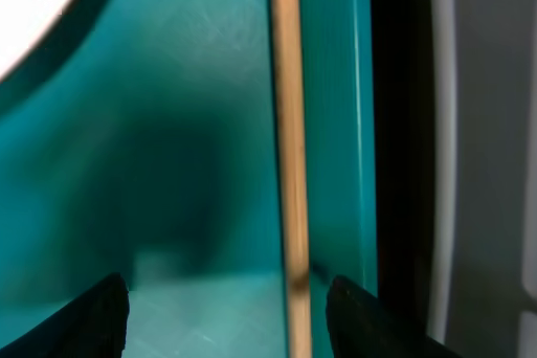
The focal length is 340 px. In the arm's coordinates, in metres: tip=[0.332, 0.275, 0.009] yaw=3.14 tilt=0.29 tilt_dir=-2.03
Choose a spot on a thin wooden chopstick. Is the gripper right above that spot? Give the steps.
Thin wooden chopstick: pixel (287, 138)
Spot straight below the gripper: (220, 272)
Gap right in the image ~ 0.020 m
Gap up in the image ~ 0.042 m
Image right, in the arm's axes = (cos(yaw), sin(yaw)) = (cos(3.14), sin(3.14)) = (-1.000, 0.002)
Image up, in the arm's axes = (-sin(yaw), cos(yaw)) = (-0.002, -1.000)
Move = gap right * image right + gap up * image up = 0.020 * (-1.000, 0.002) + 0.042 * (-0.002, -1.000) = (-0.020, -0.042) m
Goal = tip + move = (0.332, 0.275) + (-0.020, -0.042) = (0.312, 0.233) m
Length of the move = sqrt((-0.020)**2 + (-0.042)**2) = 0.047 m
Lined up (within 0.02 m)? 0.047 >= 0.02, so no
